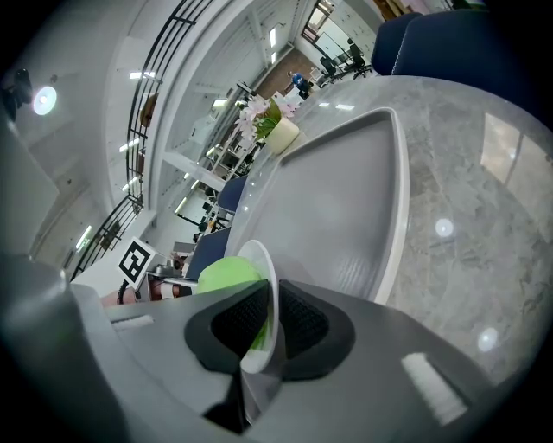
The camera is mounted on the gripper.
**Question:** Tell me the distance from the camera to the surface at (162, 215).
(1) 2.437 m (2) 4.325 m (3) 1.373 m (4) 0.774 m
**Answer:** 2

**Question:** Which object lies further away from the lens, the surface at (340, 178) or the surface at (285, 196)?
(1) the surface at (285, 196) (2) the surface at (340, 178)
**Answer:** 1

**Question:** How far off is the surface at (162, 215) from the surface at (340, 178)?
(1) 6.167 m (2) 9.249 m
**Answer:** 1

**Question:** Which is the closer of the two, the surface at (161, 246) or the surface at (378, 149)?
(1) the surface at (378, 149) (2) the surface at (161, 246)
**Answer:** 1

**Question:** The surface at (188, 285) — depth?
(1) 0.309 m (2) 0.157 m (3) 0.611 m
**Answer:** 2

